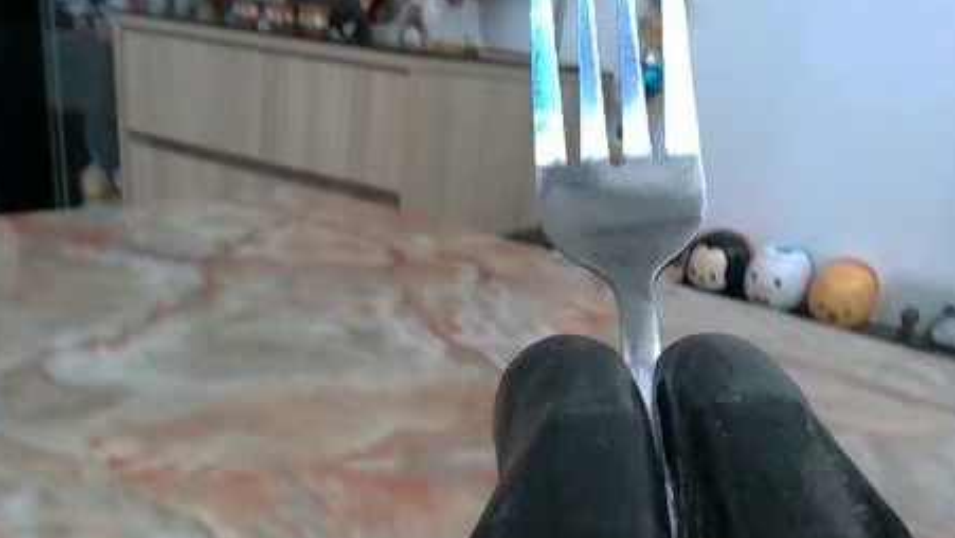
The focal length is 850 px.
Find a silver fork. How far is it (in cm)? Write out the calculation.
Location: (621, 221)
Edge pixels: (536, 168), (700, 154)
Apparent size = sqrt((700 - 536)^2 + (168 - 154)^2) = 165 px
Actual size ≈ 2.3 cm
Depth = focal length * actual size / apparent size = 850 * 2.3 / 165 = 11.8 cm
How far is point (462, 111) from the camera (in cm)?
118.2
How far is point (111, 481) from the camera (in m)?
0.386
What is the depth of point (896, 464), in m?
0.532
